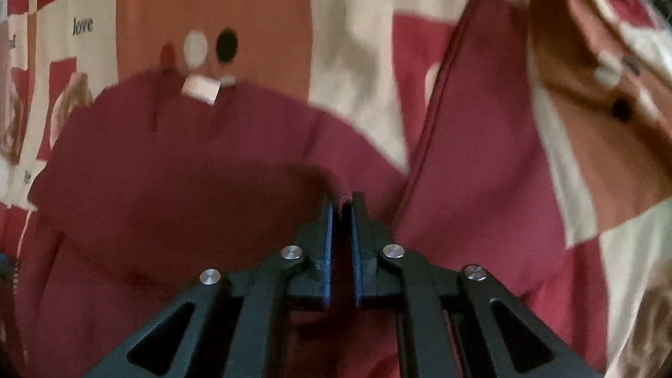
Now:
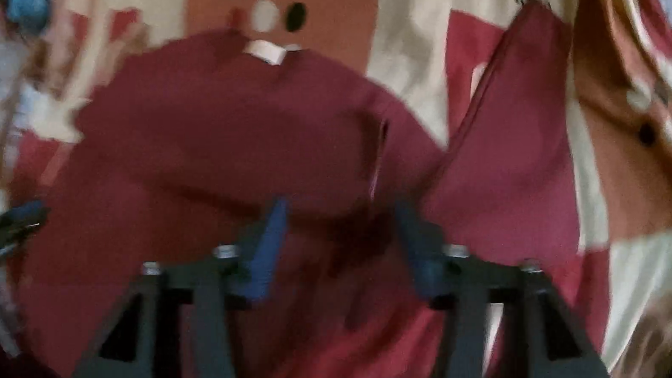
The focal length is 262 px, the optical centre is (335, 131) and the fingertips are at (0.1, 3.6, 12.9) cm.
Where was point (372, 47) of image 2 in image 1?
[312, 67]
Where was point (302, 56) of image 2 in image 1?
[238, 88]
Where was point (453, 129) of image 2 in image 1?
[412, 145]
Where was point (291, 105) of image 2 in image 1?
[232, 146]
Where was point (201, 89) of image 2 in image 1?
[140, 141]
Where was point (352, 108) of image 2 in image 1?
[298, 141]
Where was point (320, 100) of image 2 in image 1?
[261, 138]
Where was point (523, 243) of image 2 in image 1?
[509, 253]
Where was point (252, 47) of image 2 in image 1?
[187, 86]
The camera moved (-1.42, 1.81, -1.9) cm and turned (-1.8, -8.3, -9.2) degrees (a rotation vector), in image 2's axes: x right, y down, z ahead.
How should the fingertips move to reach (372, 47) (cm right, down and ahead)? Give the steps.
Match in image 1: (312, 67)
Lens distortion: too large to triangulate
Estimated depth: about 24.9 cm
Right of the camera: about 3.7 cm
Down from the camera: about -8.3 cm
From the fingertips = (right, down, depth) - fingertips = (3.7, -8.3, 24.9) - (0.1, 3.6, 12.9) = (3.6, -11.9, 12.0) cm
Between the fingers? no
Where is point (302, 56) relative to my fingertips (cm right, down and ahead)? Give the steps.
Match in image 1: (238, 88)
Lens distortion: too large to triangulate
Estimated depth: about 25.5 cm
Right of the camera: about -3.3 cm
Down from the camera: about -7.6 cm
From the fingertips = (right, down, depth) - fingertips = (-3.3, -7.6, 25.5) - (0.1, 3.6, 12.9) = (-3.4, -11.2, 12.6) cm
Between the fingers? no
